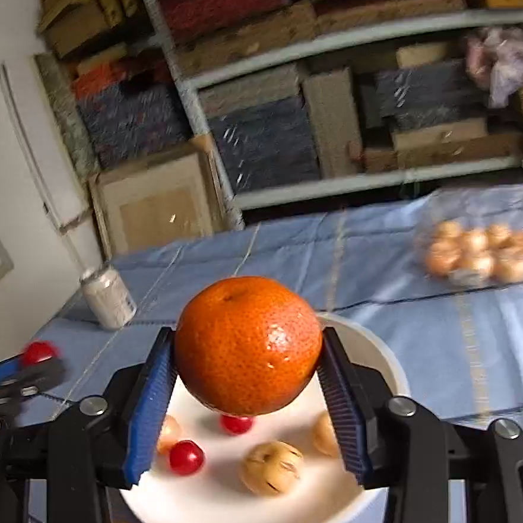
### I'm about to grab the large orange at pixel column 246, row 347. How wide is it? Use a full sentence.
The large orange at pixel column 246, row 347 is approximately 42 mm in width.

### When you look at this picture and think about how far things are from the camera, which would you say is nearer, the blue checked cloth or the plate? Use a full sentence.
Between the blue checked cloth and the plate, the lens is nearest to the plate.

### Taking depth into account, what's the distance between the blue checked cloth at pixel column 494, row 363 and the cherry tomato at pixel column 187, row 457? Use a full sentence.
The distance separating the blue checked cloth at pixel column 494, row 363 and the cherry tomato at pixel column 187, row 457 is roughly 280 mm.

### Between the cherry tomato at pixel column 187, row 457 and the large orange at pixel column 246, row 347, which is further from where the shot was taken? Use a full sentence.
From the camera's viewpoint, the farther of the large orange at pixel column 246, row 347 and the cherry tomato at pixel column 187, row 457 is the cherry tomato.

